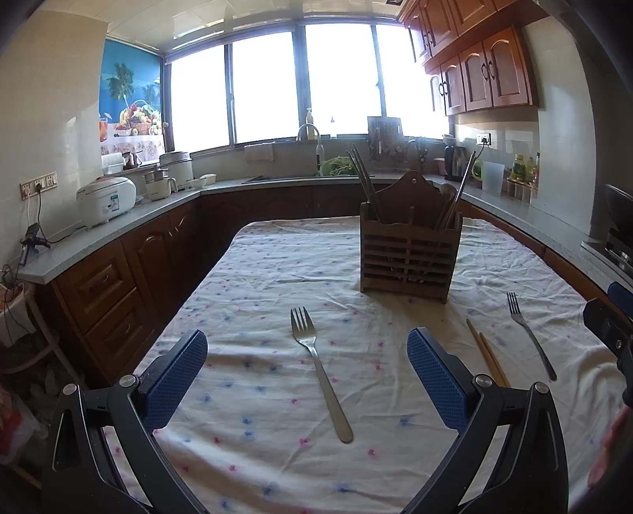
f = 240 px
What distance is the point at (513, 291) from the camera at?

316 mm

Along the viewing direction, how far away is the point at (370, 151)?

1557 mm

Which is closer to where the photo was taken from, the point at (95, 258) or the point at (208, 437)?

The point at (208, 437)

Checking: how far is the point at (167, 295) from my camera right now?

1097 mm

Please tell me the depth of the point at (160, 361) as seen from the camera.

75 mm

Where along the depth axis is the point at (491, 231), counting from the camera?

563 mm

